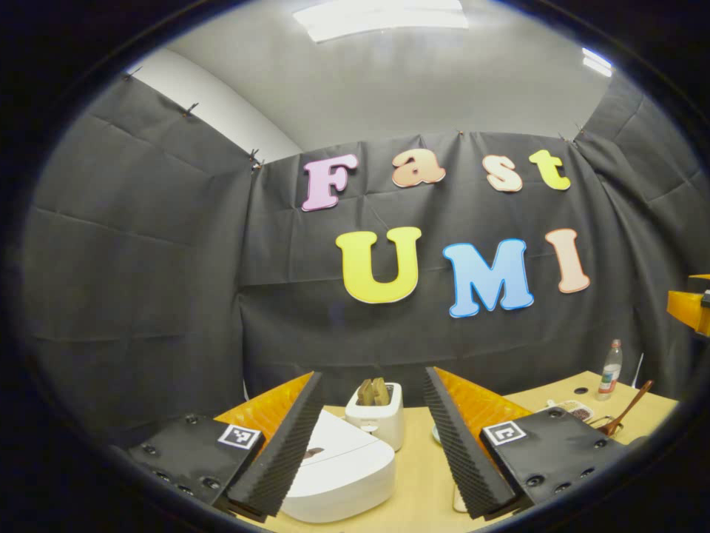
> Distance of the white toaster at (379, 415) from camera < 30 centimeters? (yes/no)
no
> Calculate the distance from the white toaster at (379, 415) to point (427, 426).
29.4 centimeters
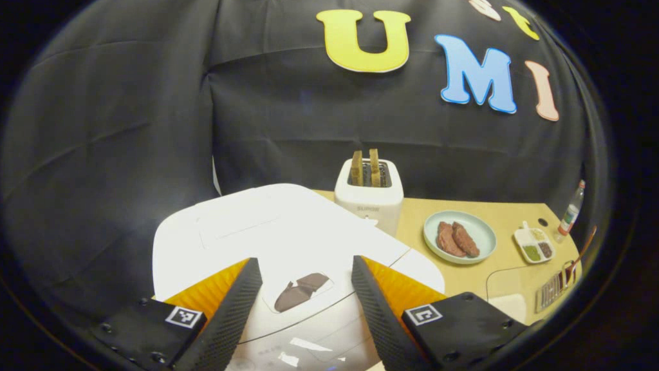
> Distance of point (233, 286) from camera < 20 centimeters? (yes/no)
yes
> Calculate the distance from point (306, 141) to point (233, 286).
61.9 centimeters
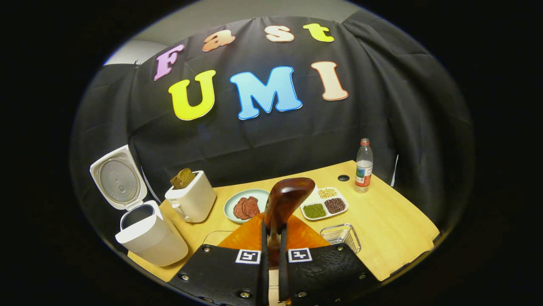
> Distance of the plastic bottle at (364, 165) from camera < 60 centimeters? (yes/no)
yes
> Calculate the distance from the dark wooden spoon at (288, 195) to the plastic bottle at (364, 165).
44.8 centimeters
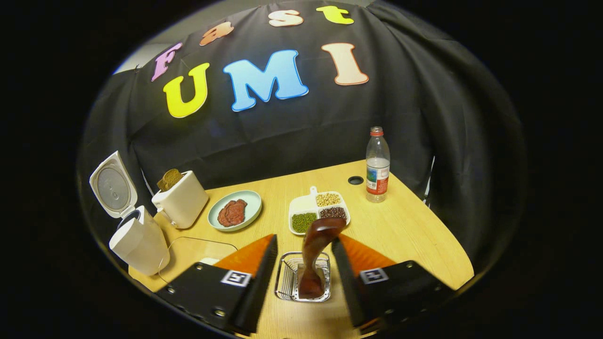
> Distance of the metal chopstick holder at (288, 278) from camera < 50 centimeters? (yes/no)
yes
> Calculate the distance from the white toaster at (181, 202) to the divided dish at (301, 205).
43.8 centimeters
